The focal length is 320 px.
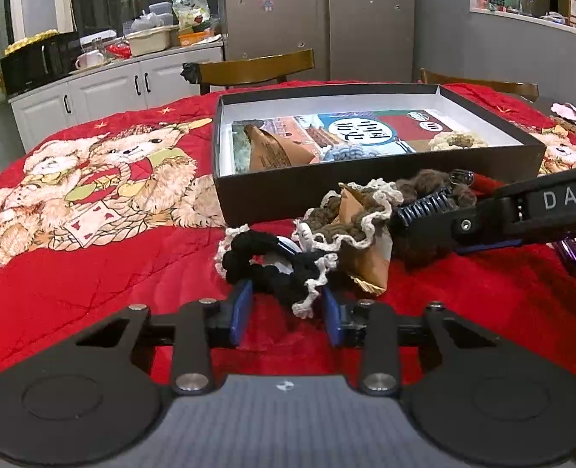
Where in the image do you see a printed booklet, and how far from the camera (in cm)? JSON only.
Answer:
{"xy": [355, 133], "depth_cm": 34.0}

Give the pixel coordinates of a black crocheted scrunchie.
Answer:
[270, 265]

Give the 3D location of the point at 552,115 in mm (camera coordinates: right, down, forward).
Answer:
(635, -269, 516)

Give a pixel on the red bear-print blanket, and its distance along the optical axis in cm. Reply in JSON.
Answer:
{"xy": [87, 269], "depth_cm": 19.8}

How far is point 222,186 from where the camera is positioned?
8.17 inches

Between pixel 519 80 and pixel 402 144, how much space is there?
106.6 cm

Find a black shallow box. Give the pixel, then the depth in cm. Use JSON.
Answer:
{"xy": [266, 194], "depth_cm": 21.5}

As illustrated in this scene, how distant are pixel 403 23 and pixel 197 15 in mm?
1214

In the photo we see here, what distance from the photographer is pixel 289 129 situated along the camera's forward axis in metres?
0.351

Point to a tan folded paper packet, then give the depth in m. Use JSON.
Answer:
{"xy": [372, 261], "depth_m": 0.166}

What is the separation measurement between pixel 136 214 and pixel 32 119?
82.04 inches

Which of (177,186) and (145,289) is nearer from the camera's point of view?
(145,289)

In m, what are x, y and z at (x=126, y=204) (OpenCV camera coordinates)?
(-0.147, -0.025, 0.261)

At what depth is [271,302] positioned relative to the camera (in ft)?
0.566

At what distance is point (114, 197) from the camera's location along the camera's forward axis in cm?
27.2

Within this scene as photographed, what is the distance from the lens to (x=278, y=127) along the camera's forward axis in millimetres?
355

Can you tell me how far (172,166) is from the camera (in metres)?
0.313

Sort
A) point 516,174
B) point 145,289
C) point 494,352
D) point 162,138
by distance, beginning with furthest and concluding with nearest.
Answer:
point 162,138 > point 516,174 > point 145,289 > point 494,352

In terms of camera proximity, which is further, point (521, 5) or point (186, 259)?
point (521, 5)

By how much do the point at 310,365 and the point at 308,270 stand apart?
46 mm

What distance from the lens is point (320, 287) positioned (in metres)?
0.137

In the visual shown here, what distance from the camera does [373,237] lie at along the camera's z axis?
6.32 inches
